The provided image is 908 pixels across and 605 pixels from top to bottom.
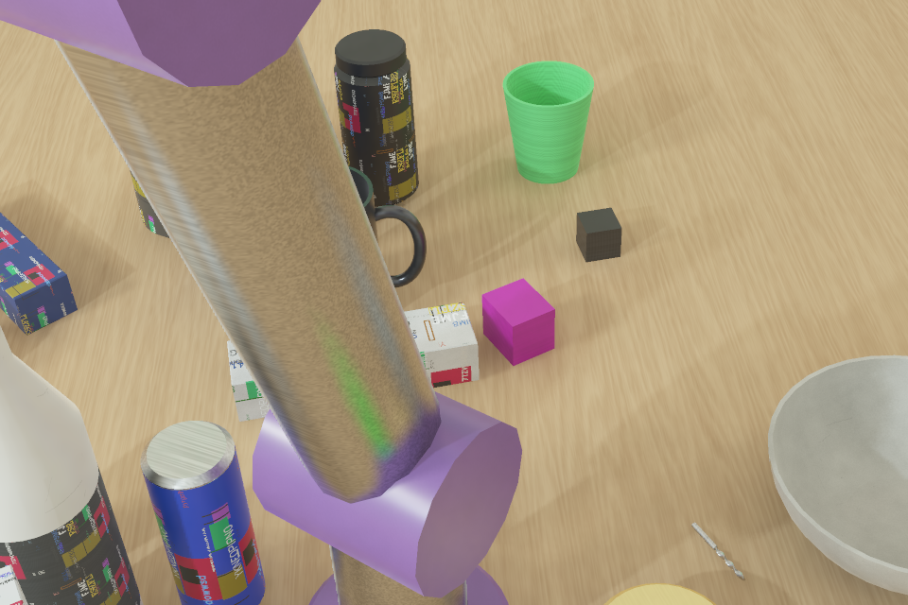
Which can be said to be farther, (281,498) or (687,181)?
(687,181)

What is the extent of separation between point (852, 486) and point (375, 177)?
475 millimetres

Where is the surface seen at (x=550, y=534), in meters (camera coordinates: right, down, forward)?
(0.063, 0.152, 0.826)

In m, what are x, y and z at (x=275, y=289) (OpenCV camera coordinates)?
(-0.066, -0.005, 0.470)

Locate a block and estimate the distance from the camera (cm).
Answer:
(599, 234), 102.8 cm

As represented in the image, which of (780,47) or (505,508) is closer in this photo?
(505,508)

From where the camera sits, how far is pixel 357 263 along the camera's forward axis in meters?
0.490

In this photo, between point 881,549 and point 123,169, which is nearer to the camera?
point 881,549

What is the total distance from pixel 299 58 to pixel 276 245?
0.227 ft

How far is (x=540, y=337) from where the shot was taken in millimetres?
949

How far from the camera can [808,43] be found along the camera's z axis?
130.7 cm

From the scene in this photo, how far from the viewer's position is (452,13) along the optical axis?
1391 millimetres

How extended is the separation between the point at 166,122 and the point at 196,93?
0.61 inches

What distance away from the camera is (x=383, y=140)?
1.066 meters

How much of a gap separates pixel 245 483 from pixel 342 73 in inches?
14.20

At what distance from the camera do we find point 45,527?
0.647 metres

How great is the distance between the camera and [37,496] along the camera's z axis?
0.633m

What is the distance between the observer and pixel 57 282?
997 mm
